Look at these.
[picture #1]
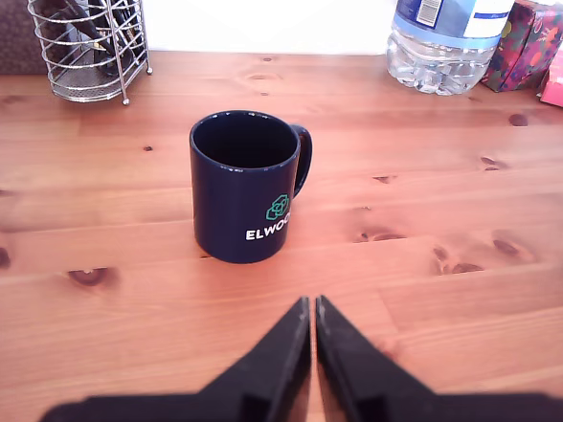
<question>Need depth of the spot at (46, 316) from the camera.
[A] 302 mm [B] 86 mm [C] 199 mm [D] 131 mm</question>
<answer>[A] 302 mm</answer>
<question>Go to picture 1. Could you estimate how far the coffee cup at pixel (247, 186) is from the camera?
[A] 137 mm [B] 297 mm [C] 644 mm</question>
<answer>[B] 297 mm</answer>
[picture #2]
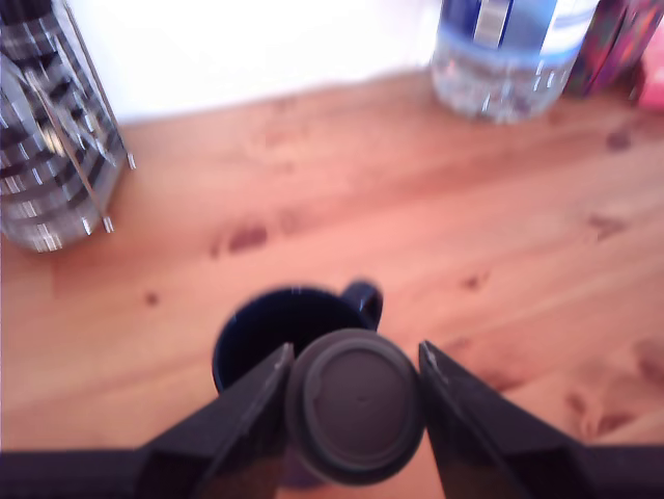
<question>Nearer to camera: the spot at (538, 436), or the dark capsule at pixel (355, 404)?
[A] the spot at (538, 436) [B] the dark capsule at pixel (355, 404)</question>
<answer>[A] the spot at (538, 436)</answer>
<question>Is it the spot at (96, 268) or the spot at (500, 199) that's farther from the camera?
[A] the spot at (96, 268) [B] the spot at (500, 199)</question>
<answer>[B] the spot at (500, 199)</answer>
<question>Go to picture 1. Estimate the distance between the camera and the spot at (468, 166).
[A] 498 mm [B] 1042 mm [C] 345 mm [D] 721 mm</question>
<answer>[A] 498 mm</answer>
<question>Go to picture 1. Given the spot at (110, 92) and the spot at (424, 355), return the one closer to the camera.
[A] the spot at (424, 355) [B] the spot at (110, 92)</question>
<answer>[A] the spot at (424, 355)</answer>
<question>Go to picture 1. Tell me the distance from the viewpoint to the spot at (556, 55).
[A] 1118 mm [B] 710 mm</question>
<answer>[B] 710 mm</answer>
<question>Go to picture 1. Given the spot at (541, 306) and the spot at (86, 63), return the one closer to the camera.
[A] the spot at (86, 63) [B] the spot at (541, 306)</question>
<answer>[B] the spot at (541, 306)</answer>
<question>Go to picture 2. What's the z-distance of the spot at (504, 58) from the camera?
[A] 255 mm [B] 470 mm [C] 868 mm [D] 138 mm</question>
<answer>[B] 470 mm</answer>
